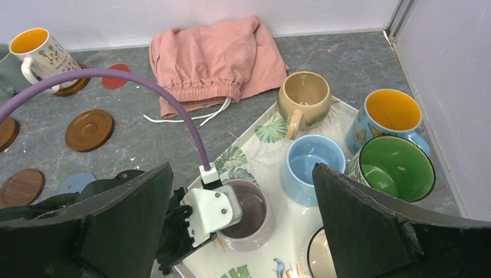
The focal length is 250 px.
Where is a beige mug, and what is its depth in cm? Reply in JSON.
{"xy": [304, 98], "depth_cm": 50.9}
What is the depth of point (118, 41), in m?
0.713
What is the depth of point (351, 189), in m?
0.100
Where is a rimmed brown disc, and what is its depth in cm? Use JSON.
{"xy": [91, 127], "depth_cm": 57.1}
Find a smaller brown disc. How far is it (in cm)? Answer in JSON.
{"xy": [21, 189], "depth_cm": 51.1}
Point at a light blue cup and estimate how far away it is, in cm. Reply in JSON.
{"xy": [312, 150], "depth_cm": 44.4}
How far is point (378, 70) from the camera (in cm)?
57.9
